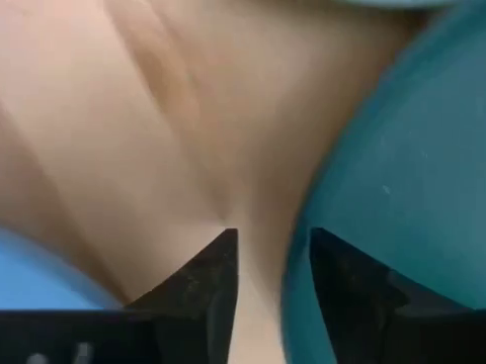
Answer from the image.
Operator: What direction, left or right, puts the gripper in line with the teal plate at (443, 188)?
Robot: The answer is right.
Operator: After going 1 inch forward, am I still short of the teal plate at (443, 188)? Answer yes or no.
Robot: no
